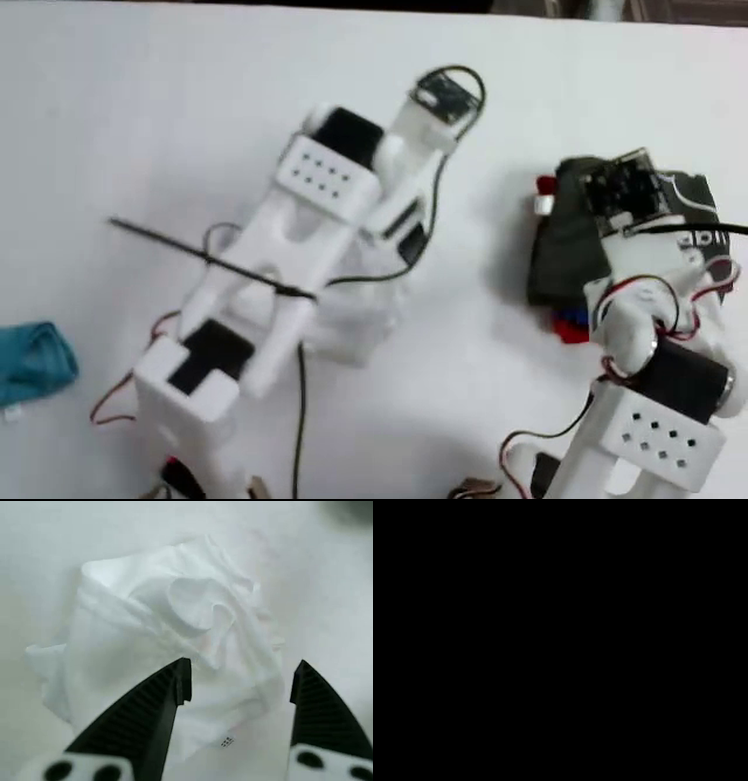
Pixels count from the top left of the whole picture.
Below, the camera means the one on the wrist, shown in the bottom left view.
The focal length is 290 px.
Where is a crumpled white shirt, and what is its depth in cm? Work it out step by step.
Location: (161, 639)
Opposite edges: (41, 695), (270, 612)
Span in the image = sqrt((270 - 41)^2 + (695 - 612)^2) = 244 px
True span ≈ 20.3 cm
Distance from the camera = focal length * true span / span in the image = 290 * 20.3 / 244 = 24.1 cm
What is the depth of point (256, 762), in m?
0.252
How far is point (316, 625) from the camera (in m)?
0.222
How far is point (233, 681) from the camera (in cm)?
23.6
